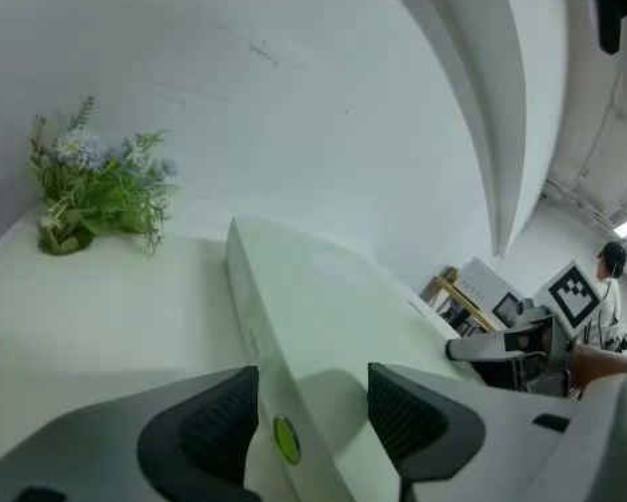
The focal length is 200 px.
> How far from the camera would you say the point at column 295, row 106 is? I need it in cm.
29.1 centimeters
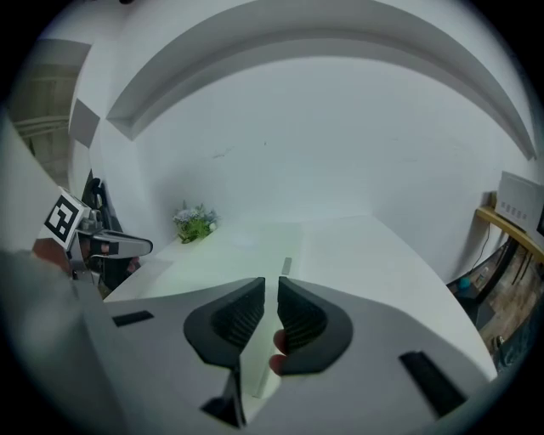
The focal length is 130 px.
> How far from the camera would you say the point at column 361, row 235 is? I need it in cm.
31.3 centimeters
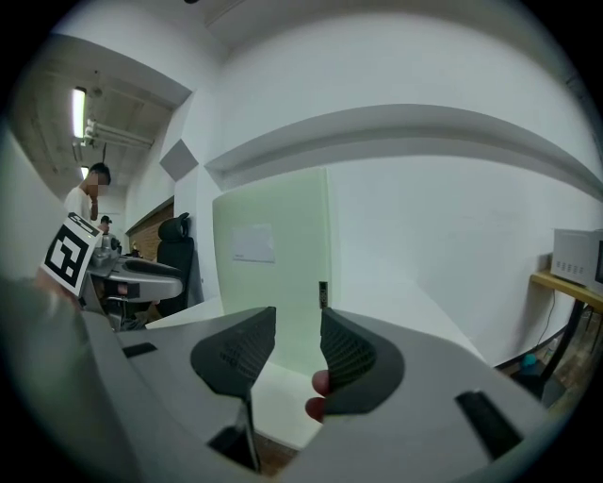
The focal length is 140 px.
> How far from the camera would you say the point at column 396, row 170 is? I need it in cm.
52.5 centimeters
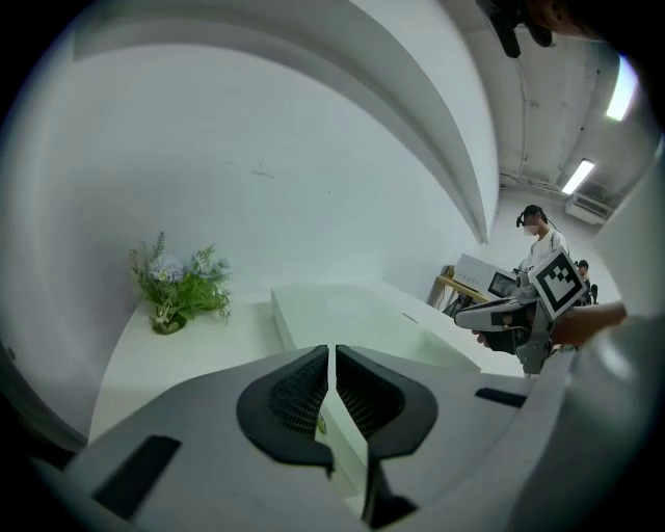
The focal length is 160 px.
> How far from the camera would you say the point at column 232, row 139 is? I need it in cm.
22.5 centimeters
